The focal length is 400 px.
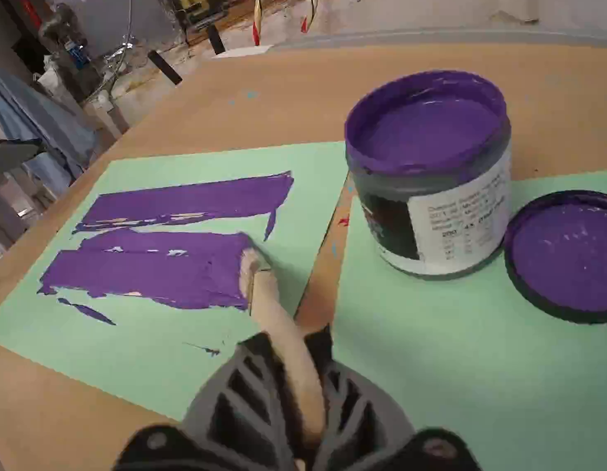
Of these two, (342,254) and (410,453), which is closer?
(410,453)

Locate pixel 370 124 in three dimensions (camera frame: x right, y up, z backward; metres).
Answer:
(0.033, 0.055, -0.197)

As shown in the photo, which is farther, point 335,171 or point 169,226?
point 169,226

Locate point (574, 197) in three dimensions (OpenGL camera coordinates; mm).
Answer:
(139, 20, -195)

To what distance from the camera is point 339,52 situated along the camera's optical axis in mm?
406

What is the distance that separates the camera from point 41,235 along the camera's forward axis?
38.2 cm

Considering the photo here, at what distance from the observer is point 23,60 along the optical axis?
141.3 centimetres

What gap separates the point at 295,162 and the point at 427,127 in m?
0.141

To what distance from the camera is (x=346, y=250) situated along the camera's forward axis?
23.6 cm

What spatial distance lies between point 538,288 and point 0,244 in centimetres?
133.2

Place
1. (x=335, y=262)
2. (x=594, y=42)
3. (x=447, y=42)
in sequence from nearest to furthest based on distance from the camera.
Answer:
(x=335, y=262) < (x=594, y=42) < (x=447, y=42)

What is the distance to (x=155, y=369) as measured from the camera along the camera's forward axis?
22.4 centimetres

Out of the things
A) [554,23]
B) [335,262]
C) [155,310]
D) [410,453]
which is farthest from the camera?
[554,23]

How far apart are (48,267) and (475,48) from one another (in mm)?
418

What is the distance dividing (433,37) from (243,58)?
0.240 metres

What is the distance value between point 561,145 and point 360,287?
0.496 ft

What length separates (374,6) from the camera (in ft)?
4.430

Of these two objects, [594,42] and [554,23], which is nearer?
[594,42]

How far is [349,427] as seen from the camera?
0.277 ft

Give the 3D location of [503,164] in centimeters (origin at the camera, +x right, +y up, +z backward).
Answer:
(8.1, 2.9, -16.0)

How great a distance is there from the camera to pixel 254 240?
267 mm

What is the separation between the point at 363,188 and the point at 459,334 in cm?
8.0

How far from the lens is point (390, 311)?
0.657 feet
